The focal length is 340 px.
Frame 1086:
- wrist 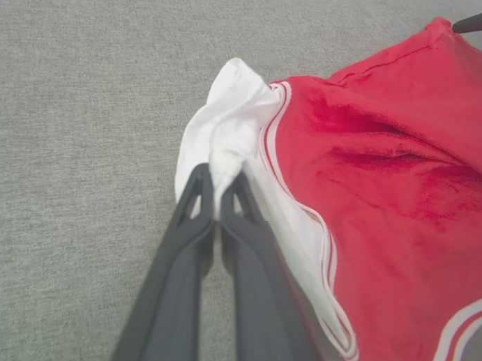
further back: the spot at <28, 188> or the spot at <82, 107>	the spot at <82, 107>
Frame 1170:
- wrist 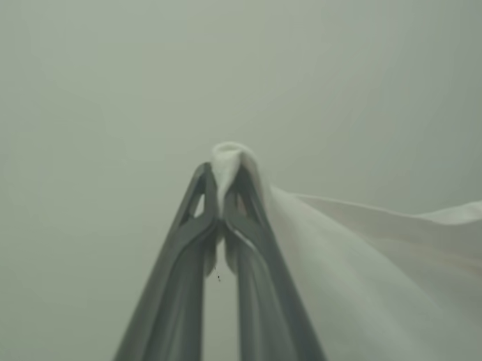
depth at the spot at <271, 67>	55.1 centimeters
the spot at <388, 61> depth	62.4 centimeters
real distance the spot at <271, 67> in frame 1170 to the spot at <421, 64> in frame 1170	31.3 centimeters
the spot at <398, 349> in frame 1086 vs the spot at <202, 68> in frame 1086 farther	the spot at <202, 68> in frame 1086
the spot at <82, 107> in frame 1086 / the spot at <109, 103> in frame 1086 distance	1.6 centimeters
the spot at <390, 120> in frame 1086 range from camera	23.8 centimeters
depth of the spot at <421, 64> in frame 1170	64.3 centimeters
